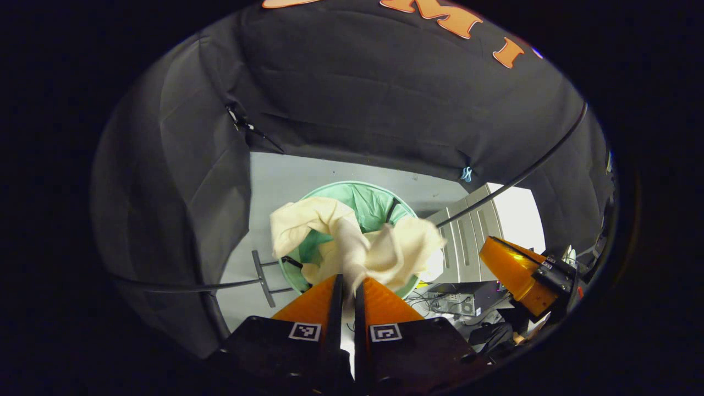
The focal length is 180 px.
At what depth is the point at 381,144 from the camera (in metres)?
0.85

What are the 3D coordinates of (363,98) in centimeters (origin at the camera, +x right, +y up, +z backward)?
(4.8, 46.2, -59.6)

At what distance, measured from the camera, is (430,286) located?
2.544 feet

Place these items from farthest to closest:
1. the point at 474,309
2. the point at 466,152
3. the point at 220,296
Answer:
1. the point at 466,152
2. the point at 220,296
3. the point at 474,309

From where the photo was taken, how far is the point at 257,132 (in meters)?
0.74

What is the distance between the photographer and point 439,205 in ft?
3.38

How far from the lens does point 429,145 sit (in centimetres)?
82.9

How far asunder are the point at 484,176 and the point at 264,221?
4.190ft

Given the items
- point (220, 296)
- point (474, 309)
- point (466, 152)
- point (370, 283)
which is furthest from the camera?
point (466, 152)

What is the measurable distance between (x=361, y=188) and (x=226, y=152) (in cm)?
63.2

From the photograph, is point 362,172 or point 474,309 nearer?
point 474,309

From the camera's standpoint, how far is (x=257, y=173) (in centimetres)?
86.6

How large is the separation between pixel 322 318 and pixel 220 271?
2.953ft

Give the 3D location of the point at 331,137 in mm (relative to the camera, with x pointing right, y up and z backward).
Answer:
(-97, 344, -809)

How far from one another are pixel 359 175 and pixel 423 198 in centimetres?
42.5

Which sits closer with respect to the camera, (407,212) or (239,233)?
(407,212)

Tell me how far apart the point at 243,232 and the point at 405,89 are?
1069 mm

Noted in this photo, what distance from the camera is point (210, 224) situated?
576mm

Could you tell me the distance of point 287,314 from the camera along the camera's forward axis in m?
0.07

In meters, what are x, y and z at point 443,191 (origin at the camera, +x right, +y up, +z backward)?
(0.629, 0.061, -1.082)

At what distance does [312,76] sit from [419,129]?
552mm

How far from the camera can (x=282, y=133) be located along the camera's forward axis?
2.542 ft

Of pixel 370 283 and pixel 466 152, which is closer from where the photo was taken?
pixel 370 283
